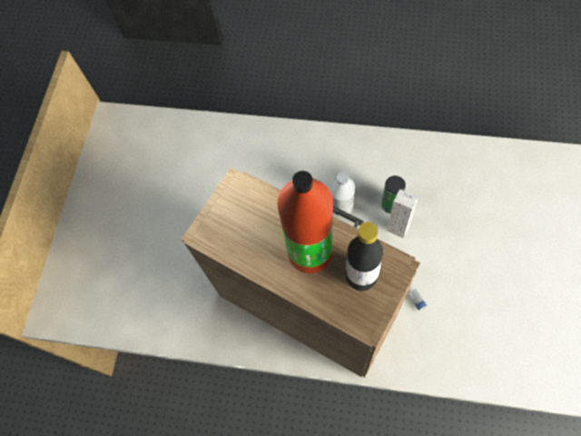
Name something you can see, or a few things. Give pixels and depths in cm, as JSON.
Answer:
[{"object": "box", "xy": [401, 213], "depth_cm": 141.6}]

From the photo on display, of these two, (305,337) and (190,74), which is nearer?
(305,337)

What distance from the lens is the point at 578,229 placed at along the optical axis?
59.88 inches

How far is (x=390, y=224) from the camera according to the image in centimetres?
150.5

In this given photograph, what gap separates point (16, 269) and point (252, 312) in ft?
1.994

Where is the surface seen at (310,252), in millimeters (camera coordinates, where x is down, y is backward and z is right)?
(60, -997, 35)

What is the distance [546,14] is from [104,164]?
83.01 inches

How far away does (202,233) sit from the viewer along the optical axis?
115.2 centimetres

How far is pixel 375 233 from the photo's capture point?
881mm

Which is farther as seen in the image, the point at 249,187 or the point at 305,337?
the point at 305,337

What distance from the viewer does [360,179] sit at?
1622 mm

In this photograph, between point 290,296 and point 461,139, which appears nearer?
point 290,296

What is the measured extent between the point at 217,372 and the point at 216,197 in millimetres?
1114

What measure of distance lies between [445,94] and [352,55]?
1.492 feet

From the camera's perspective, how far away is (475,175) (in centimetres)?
160.2

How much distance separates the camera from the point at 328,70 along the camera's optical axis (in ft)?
8.531

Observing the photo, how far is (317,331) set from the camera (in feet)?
3.918

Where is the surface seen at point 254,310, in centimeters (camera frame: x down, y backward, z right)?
(22.4, -140.3, -8.7)
